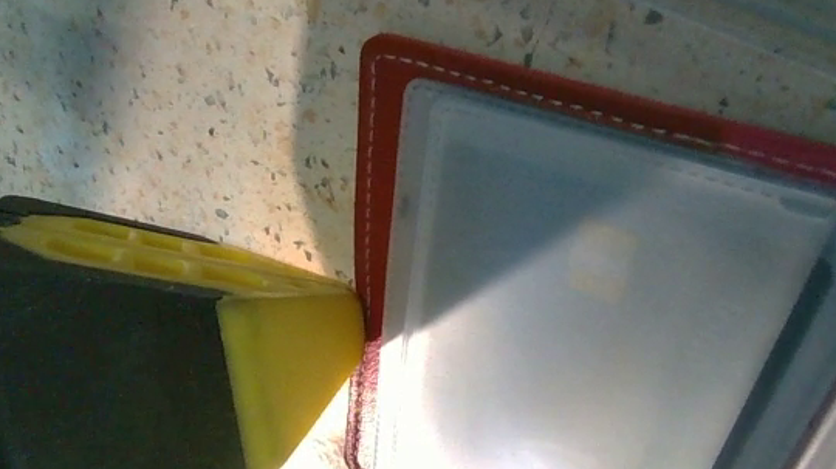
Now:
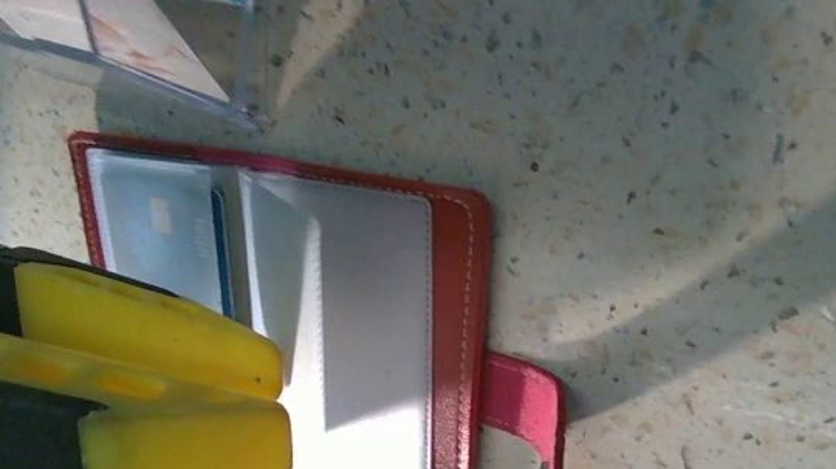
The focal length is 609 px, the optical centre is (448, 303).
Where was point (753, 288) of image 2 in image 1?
out of view
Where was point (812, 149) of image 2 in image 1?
out of view
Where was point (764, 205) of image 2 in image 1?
out of view
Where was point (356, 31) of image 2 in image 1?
out of view
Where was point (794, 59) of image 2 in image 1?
out of view
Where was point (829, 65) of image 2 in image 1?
out of view
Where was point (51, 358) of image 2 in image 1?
moved
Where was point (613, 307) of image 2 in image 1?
out of view
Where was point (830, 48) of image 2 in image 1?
out of view
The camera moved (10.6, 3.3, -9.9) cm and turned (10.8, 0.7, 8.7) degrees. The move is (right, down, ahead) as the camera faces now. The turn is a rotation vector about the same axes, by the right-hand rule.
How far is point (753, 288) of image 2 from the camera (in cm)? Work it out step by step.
In image 1: out of view, so can't triangulate
Estimated depth ≈ 11.8 cm
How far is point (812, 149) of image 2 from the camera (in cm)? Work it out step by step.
In image 1: out of view, so can't triangulate
Estimated depth ≈ 10.6 cm
